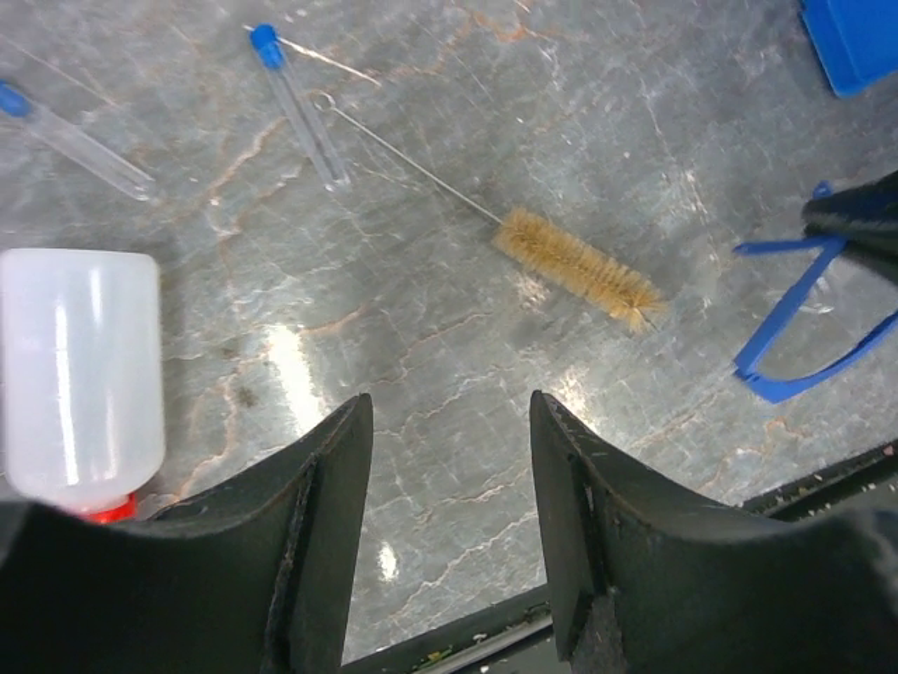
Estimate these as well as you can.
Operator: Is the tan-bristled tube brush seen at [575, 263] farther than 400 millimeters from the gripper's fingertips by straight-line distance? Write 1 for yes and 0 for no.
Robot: 0
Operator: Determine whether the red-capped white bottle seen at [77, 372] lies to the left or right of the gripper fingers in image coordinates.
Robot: Left
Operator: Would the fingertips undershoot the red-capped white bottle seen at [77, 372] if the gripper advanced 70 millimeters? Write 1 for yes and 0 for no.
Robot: 0
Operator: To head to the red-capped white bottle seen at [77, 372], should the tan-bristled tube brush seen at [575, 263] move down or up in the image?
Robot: Down
